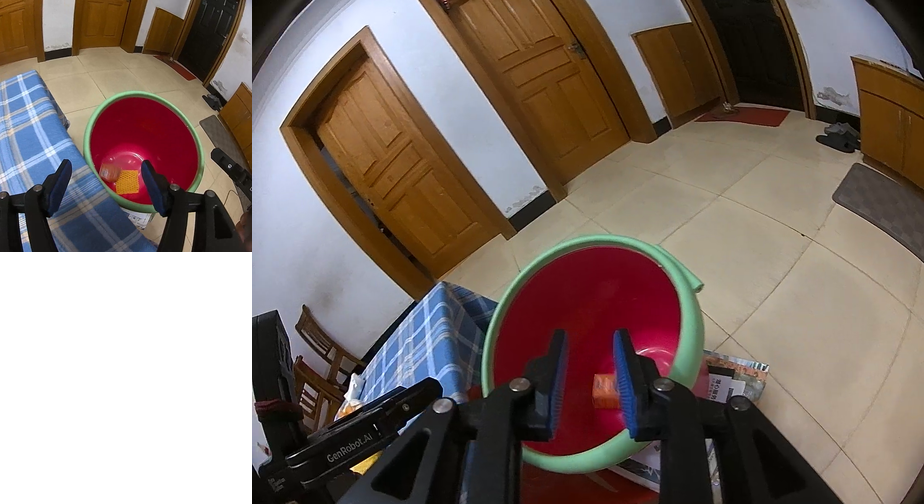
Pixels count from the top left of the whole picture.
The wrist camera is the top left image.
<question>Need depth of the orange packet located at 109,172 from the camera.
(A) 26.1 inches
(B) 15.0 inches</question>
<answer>B</answer>
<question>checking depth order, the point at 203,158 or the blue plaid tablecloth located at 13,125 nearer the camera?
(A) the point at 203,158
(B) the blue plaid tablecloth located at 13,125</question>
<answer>B</answer>
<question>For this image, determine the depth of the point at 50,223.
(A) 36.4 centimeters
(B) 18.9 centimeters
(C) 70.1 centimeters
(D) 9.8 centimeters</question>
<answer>D</answer>
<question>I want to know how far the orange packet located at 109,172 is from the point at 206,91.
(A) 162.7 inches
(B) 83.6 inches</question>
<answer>B</answer>
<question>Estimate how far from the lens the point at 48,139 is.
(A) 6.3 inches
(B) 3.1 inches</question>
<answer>A</answer>
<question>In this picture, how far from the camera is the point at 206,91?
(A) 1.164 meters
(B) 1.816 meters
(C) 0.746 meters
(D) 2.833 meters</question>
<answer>B</answer>
